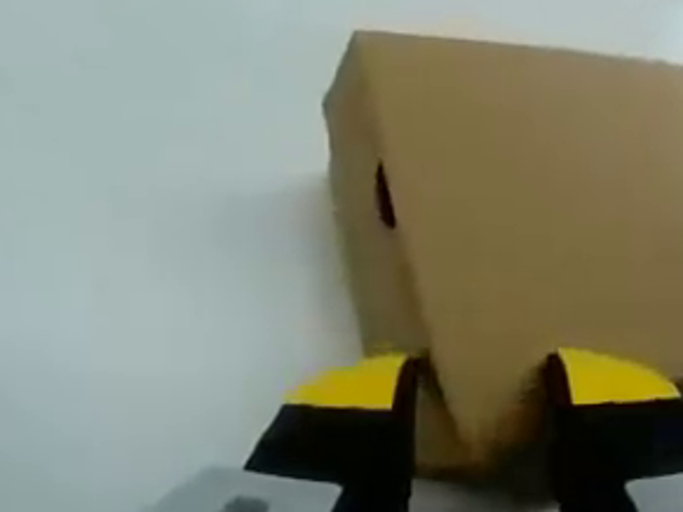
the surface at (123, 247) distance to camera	221mm
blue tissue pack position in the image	not found
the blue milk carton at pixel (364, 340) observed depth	can't see any blue milk carton
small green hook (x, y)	small green hook not found
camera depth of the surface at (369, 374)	110mm
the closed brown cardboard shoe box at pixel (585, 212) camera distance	140mm
